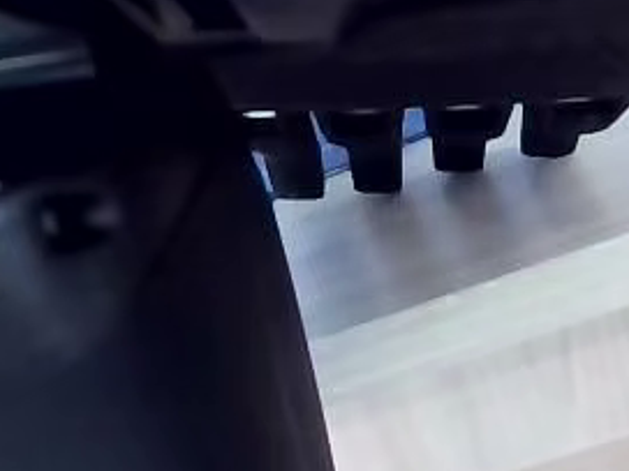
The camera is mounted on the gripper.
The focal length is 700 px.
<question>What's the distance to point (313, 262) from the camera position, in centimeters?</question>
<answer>About 15.0 centimeters.</answer>
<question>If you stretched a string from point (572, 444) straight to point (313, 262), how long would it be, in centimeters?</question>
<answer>About 37.4 centimeters.</answer>
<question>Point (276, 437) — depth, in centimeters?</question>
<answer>About 7.0 centimeters.</answer>
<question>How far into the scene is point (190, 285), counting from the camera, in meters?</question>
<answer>About 0.063 meters.</answer>
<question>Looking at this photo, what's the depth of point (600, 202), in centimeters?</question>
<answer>About 12.9 centimeters.</answer>
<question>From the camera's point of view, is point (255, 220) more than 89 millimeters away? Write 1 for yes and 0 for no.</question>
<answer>0</answer>
